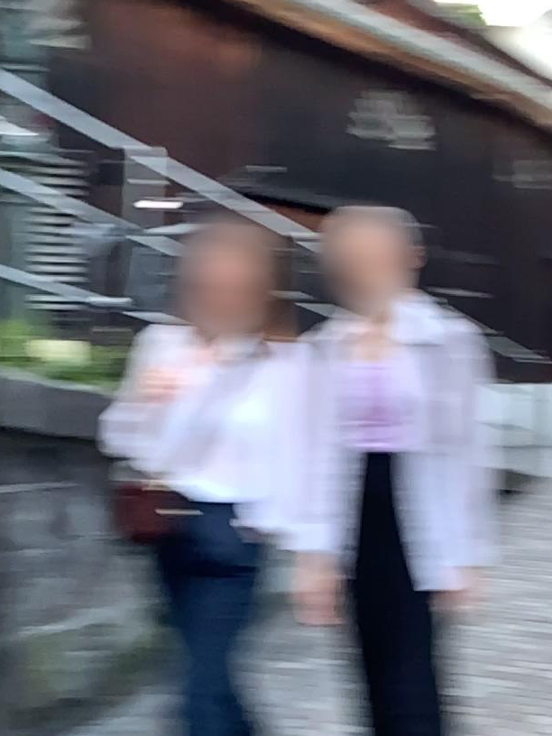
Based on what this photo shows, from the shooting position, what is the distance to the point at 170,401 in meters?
3.64

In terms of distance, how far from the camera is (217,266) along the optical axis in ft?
11.9

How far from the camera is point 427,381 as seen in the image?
3430mm

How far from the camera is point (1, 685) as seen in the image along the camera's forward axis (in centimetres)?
458

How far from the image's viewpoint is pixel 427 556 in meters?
3.39

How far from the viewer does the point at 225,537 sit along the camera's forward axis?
356 cm
